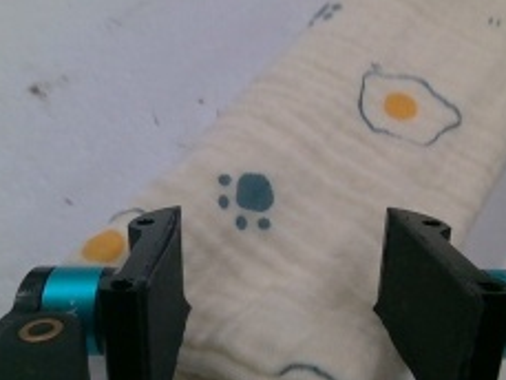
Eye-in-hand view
What does the printed egg motif seen at (407, 113) measure across in centimetres?
Answer: 3.2
How much distance separates the camera from the printed egg motif seen at (407, 113) in centimetres?
Answer: 14.2
